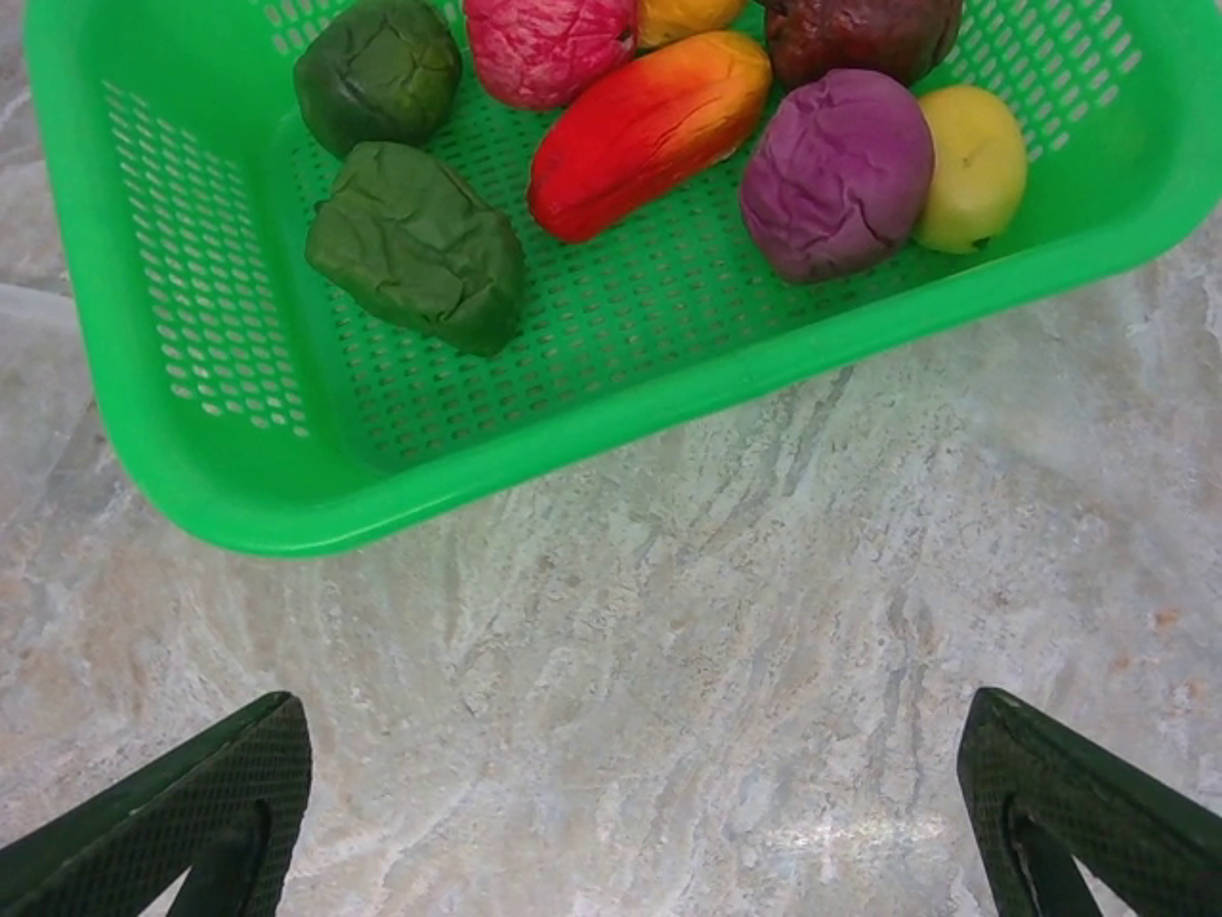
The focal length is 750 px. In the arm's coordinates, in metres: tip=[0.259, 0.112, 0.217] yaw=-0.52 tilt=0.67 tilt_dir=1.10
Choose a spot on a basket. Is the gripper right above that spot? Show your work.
Basket: at (287, 425)
Spot straight below the gripper: (653, 660)
Error right in the picture ≈ -0.142 m
Error up in the picture ≈ 0.091 m
Picture right, in the arm's axes = (cos(yaw), sin(yaw)) = (cos(-0.52), sin(-0.52)) = (0.868, -0.497)
Picture up, in the arm's axes = (-sin(yaw), cos(yaw)) = (0.497, 0.868)
Move = error right × picture right + error up × picture up = -0.142 × (0.868, -0.497) + 0.091 × (0.497, 0.868) = (-0.078, 0.150) m
Target = tip + move = (0.259, 0.112) + (-0.078, 0.150) = (0.181, 0.262) m
Distance to move = √((-0.078)² + 0.150²) = 0.169 m
Lined up (within 0.02 m)? 0.169 ≥ 0.02, so no
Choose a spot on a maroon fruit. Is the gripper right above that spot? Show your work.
Maroon fruit: at (902, 39)
Spot straight below the gripper: (653, 660)
Error right in the picture ≈ 0.102 m
Error up in the picture ≈ 0.235 m
Picture right, in the arm's axes = (cos(yaw), sin(yaw)) = (cos(-0.52), sin(-0.52)) = (0.868, -0.497)
Picture up, in the arm's axes = (-sin(yaw), cos(yaw)) = (0.497, 0.868)
Move = error right × picture right + error up × picture up = 0.102 × (0.868, -0.497) + 0.235 × (0.497, 0.868) = (0.205, 0.153) m
Target = tip + move = (0.259, 0.112) + (0.205, 0.153) = (0.464, 0.265) m
Distance to move = √(0.205² + 0.153²) = 0.256 m
Lined up (within 0.02 m)? 0.256 ≥ 0.02, so no
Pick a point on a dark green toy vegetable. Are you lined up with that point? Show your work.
Dark green toy vegetable: at (405, 237)
Spot straight below the gripper: (653, 660)
Error right in the picture ≈ -0.088 m
Error up in the picture ≈ 0.154 m
Picture right, in the arm's axes = (cos(yaw), sin(yaw)) = (cos(-0.52), sin(-0.52)) = (0.868, -0.497)
Picture up, in the arm's axes = (-sin(yaw), cos(yaw)) = (0.497, 0.868)
Move = error right × picture right + error up × picture up = -0.088 × (0.868, -0.497) + 0.154 × (0.497, 0.868) = (0.000, 0.177) m
Target = tip + move = (0.259, 0.112) + (0.000, 0.177) = (0.259, 0.289) m
Distance to move = √(0.000² + 0.177²) = 0.177 m
Lined up (within 0.02 m)? 0.177 ≥ 0.02, so no
